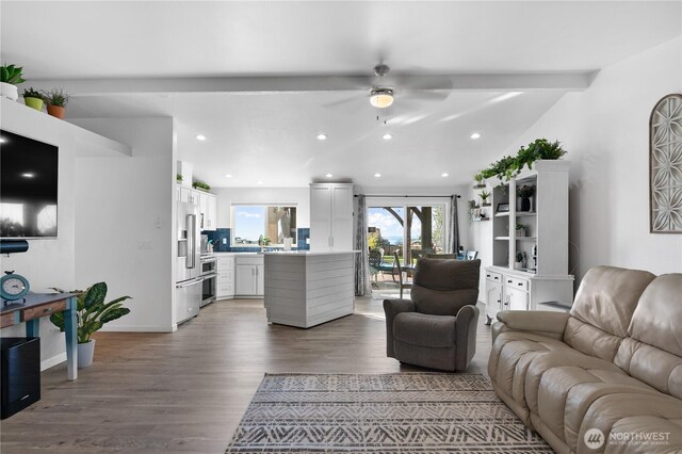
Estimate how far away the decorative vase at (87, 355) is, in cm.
361.7
